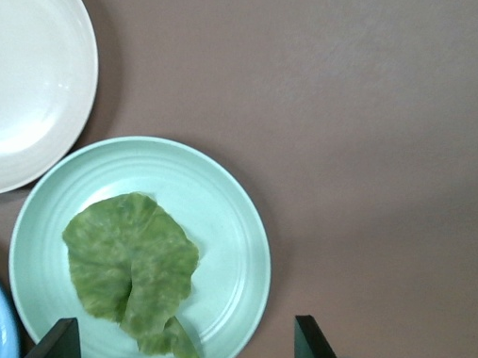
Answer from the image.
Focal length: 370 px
Prompt: To blur out the leaf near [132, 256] for privacy, which half of the image can stay sharp, left or right?
Response: right

Prompt: Mirror this picture across its horizontal midline: is the leaf now left or right of centre?
Response: left

